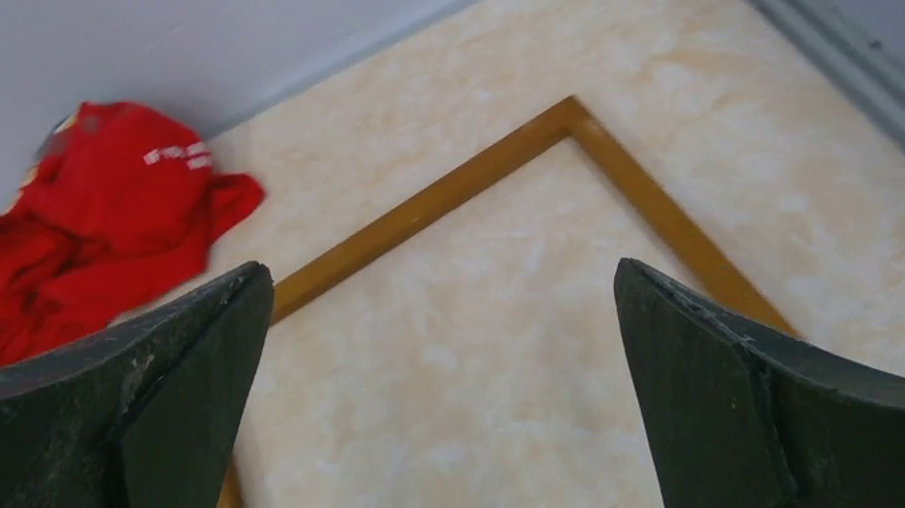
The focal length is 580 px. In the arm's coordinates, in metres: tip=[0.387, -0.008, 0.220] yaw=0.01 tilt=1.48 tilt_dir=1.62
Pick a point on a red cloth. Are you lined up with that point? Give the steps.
Red cloth: at (122, 214)
Spot straight below the gripper: (583, 436)
Error right in the picture ~ -0.317 m
Error up in the picture ~ 0.167 m
Picture right, in the arm's axes = (cos(yaw), sin(yaw)) = (cos(0.01), sin(0.01)) = (1.000, 0.010)
Picture up, in the arm's axes = (-sin(yaw), cos(yaw)) = (-0.010, 1.000)
Move = error right * picture right + error up * picture up = -0.317 * (1.000, 0.010) + 0.167 * (-0.010, 1.000) = (-0.319, 0.164) m
Goal = tip + move = (0.387, -0.008) + (-0.319, 0.164) = (0.068, 0.156) m
Distance to move = sqrt((-0.319)**2 + 0.164**2) = 0.359 m
Lined up (within 0.02 m)? 0.359 >= 0.02, so no
